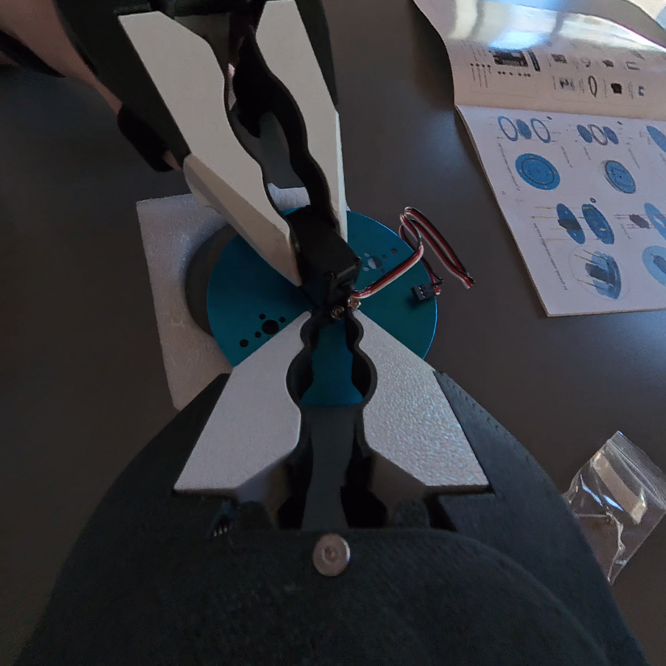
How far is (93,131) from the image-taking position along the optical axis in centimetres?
20.3

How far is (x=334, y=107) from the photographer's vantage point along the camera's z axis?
0.137m

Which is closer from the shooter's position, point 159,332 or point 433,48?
point 159,332

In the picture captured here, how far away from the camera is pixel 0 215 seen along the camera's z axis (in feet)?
0.557

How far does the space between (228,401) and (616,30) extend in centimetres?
59.6

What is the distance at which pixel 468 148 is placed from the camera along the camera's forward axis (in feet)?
0.836

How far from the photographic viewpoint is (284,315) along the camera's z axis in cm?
15.5

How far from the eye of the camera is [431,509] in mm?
61

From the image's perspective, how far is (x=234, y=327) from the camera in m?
0.149

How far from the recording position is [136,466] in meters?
0.068

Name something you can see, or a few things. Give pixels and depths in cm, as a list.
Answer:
- open instruction booklet (589, 196): 25.3 cm
- brass nut (337, 311): 14.9 cm

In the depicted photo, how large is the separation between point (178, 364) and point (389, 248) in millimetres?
129

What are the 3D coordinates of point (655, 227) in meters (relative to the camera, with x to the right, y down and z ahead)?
(0.261, -0.085, 0.248)

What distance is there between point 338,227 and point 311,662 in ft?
0.465

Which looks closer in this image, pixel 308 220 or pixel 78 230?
pixel 308 220

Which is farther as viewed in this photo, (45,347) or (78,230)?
(78,230)

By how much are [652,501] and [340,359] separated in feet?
0.586

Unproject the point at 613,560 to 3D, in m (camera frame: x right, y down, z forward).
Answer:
(0.133, 0.107, 0.141)
